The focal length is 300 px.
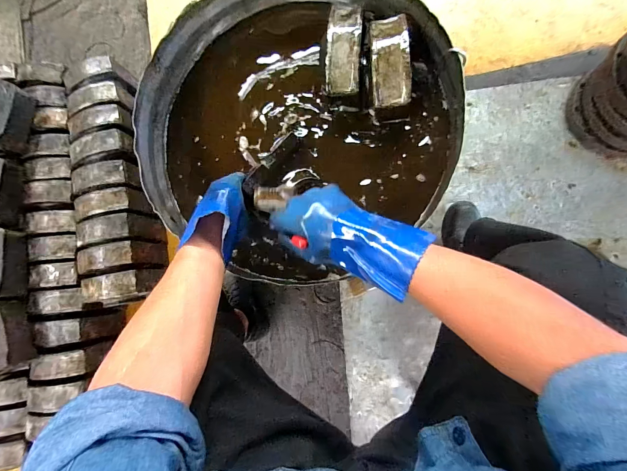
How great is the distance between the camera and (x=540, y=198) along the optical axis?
82.5 cm

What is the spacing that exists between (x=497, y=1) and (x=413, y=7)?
2.328ft

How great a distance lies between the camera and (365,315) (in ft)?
2.739

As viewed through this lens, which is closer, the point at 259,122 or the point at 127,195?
the point at 259,122

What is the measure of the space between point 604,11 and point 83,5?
1.819m

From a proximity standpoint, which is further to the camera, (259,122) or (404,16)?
(259,122)

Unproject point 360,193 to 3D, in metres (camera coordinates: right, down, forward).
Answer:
(0.091, -0.080, 0.563)

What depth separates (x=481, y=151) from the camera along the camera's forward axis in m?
0.844

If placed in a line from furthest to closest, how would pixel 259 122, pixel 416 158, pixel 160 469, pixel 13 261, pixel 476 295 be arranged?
pixel 13 261 → pixel 259 122 → pixel 416 158 → pixel 476 295 → pixel 160 469

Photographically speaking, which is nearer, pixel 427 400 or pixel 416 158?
pixel 427 400

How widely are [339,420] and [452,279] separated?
2.275ft

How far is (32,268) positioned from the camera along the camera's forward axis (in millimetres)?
847

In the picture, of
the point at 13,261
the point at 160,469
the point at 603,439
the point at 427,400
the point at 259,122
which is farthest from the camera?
the point at 13,261

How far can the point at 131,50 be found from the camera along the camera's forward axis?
1.082 metres

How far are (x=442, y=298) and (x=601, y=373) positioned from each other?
0.127 meters

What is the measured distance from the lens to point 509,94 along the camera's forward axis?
85.2cm

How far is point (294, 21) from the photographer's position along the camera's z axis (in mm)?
641

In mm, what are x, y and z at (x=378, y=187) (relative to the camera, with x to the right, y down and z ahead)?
(124, -91, 558)

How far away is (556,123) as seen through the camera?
0.847 metres

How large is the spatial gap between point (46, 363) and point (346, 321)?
2.598ft

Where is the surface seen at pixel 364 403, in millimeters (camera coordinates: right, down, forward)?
(142, 461, 813)

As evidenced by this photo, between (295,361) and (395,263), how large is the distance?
63.9 cm

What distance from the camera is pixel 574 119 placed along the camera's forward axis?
822 millimetres
